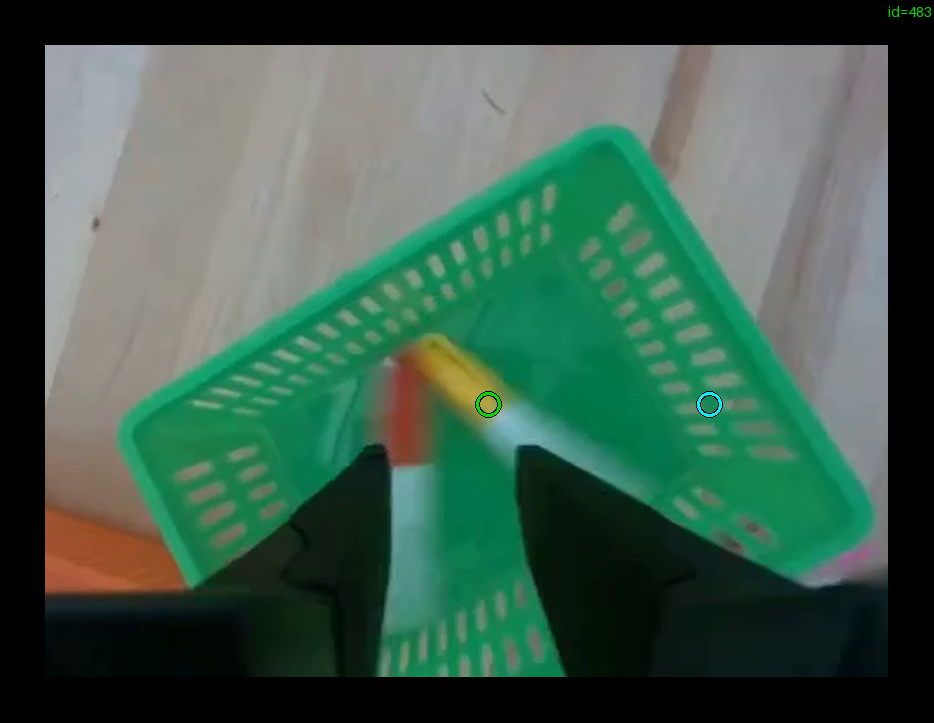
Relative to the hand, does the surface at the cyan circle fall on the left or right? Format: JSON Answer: {"result": "right"}
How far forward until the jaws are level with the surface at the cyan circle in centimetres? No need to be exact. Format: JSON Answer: {"result_cm": 5}
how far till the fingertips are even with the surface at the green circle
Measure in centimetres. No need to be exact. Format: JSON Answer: {"result_cm": 7}
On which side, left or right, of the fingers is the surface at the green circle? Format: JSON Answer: {"result": "right"}
